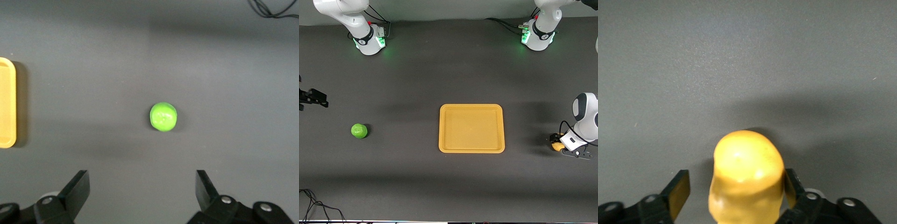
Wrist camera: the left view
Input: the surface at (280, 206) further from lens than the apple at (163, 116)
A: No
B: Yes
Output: B
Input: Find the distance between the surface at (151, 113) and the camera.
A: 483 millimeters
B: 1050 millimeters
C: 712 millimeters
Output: A
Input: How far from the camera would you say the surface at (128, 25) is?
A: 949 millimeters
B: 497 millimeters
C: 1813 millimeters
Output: B
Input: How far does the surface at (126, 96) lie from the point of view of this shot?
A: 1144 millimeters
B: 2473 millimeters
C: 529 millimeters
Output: C
